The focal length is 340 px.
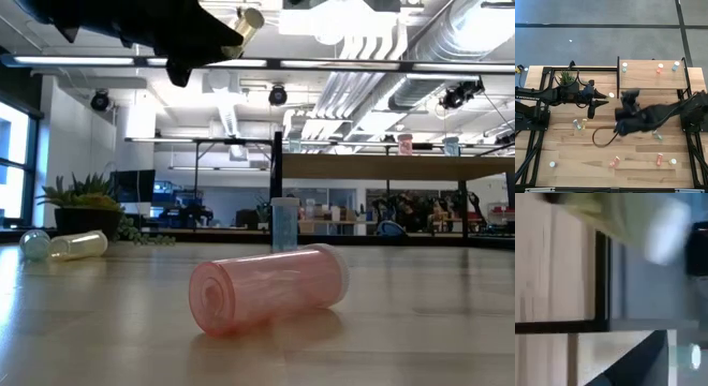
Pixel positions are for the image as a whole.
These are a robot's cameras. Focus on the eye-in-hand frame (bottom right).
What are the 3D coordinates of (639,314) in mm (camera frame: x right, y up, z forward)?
(196, -169, 2313)

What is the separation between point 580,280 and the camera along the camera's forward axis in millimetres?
540

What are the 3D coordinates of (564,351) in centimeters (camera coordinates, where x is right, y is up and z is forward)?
(-6.4, -8.8, 50.6)

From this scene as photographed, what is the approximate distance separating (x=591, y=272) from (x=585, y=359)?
13.9 centimetres

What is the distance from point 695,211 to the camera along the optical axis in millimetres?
3268

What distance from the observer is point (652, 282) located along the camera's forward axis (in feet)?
8.146

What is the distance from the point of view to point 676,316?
2.771m

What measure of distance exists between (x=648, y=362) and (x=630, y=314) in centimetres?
215.1

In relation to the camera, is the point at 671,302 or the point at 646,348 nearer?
the point at 646,348

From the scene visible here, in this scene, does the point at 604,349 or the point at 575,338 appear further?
the point at 604,349

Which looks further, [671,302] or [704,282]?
[704,282]

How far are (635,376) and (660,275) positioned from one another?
255.4 centimetres

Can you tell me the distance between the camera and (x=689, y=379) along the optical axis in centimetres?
285.4

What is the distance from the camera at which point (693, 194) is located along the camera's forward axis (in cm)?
324.0

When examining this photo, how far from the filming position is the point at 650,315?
244.1 cm

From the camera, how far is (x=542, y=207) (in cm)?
48.7

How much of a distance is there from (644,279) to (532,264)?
1.953m
